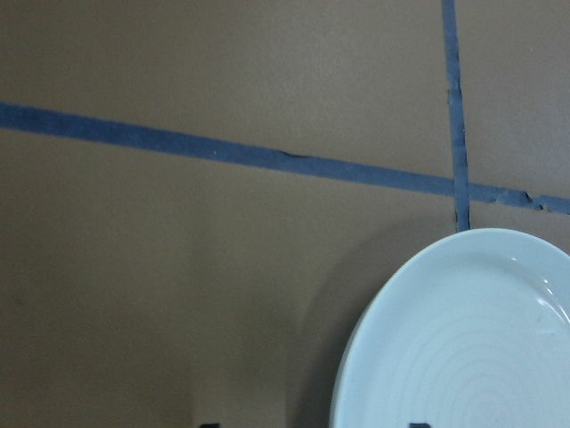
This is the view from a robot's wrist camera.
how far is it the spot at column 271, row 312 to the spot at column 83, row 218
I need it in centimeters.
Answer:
That's roughly 8.3cm.
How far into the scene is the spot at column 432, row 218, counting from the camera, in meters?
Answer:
Roughly 0.213m from the viewpoint.
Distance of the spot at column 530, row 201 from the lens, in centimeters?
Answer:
That's 23.8cm.
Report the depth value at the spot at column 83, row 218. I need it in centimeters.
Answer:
Its depth is about 15.7cm.
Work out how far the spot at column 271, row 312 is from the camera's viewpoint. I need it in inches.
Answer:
Close to 6.9in.
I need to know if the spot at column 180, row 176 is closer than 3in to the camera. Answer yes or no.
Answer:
No
